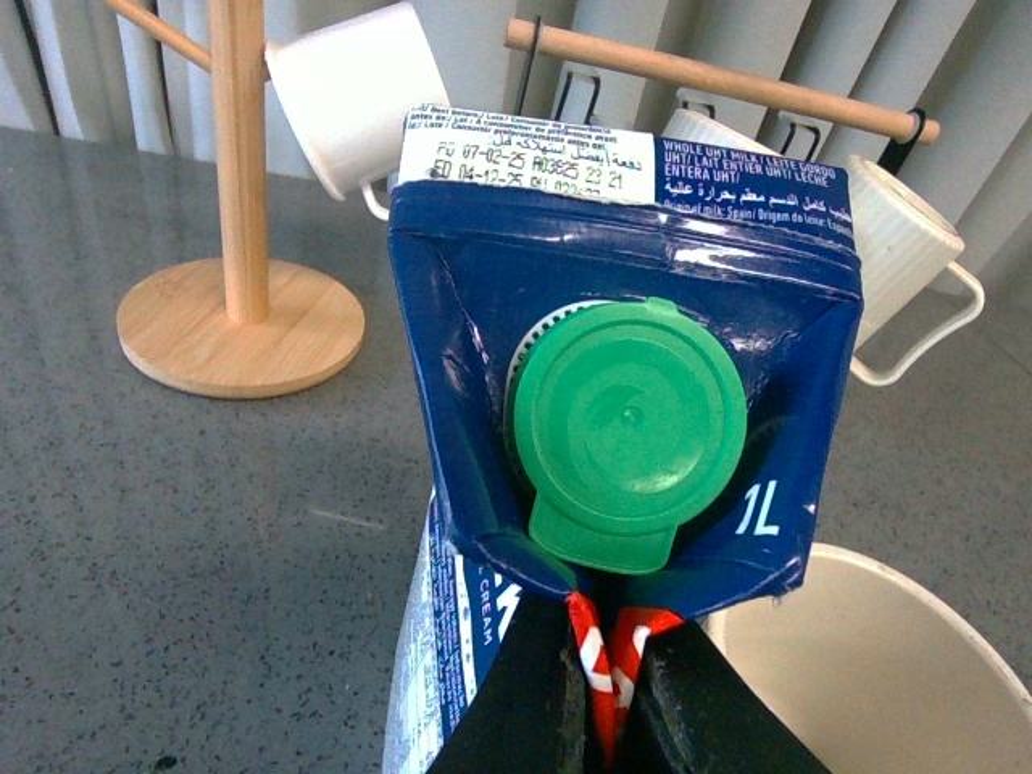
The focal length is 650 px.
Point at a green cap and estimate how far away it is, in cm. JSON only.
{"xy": [628, 426], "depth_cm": 7.8}
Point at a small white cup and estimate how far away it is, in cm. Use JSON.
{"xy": [347, 97], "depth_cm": 26.9}
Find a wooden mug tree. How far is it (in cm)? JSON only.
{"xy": [244, 308], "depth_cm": 34.5}
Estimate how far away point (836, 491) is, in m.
0.37
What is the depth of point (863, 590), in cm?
19.8
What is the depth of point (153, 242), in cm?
41.9
